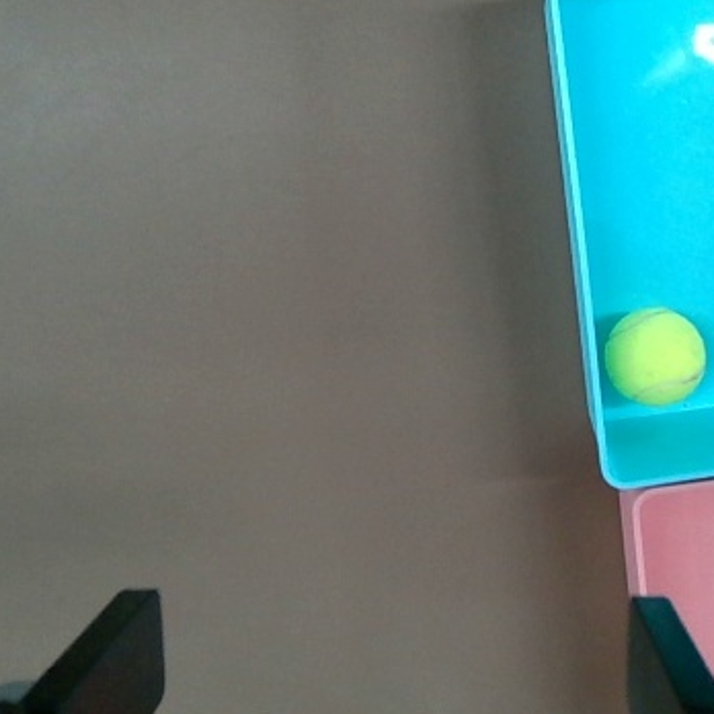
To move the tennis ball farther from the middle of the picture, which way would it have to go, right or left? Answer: right
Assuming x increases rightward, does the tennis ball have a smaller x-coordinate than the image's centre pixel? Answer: no
